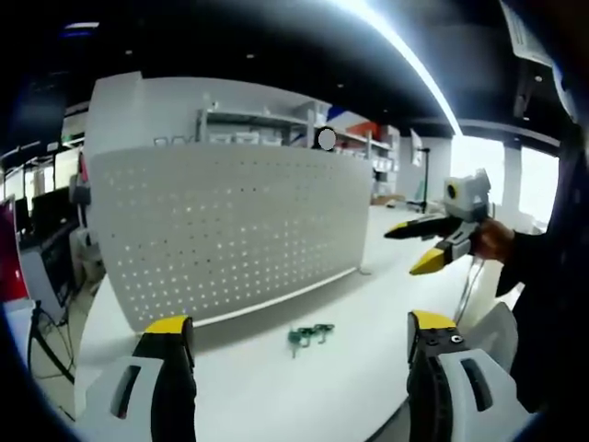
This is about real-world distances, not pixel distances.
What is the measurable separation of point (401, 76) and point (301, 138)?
2.084m

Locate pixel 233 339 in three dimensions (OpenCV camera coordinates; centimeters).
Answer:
(-13.1, 23.1, 33.5)

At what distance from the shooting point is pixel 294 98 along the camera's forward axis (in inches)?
115.06

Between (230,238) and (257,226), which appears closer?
(230,238)

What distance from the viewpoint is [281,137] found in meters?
2.919

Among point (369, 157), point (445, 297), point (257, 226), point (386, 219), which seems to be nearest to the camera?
point (257, 226)

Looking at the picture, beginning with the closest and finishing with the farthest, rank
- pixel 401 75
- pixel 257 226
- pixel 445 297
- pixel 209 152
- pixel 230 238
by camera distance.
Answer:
pixel 209 152 → pixel 230 238 → pixel 257 226 → pixel 445 297 → pixel 401 75

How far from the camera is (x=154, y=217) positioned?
0.869ft

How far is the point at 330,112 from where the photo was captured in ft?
11.184

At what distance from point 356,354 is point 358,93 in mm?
3854

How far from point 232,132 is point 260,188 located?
2528 millimetres

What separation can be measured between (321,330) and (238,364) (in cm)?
18.5

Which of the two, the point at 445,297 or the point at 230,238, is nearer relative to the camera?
the point at 230,238

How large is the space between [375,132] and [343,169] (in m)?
4.809

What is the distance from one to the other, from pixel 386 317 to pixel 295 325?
0.221 m

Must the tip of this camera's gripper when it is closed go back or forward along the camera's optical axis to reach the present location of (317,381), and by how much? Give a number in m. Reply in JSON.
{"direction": "forward", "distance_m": 0.124}

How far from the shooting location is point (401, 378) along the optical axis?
0.747 ft

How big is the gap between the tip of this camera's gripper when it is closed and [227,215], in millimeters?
266

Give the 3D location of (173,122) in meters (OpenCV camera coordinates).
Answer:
(-1.669, -1.391, 1.969)

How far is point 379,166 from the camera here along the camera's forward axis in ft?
12.786

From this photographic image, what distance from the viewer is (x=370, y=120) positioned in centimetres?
410.9

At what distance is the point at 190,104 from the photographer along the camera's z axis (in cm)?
202.8

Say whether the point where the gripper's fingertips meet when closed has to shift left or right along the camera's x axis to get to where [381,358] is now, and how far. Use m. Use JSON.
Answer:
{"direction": "right", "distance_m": 0.163}

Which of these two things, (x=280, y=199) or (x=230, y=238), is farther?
(x=280, y=199)

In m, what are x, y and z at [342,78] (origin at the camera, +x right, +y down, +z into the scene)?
(0.731, -2.364, 2.443)

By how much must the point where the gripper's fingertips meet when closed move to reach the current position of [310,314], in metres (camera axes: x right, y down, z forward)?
(0.033, 0.159, 0.303)

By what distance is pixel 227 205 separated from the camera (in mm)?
343
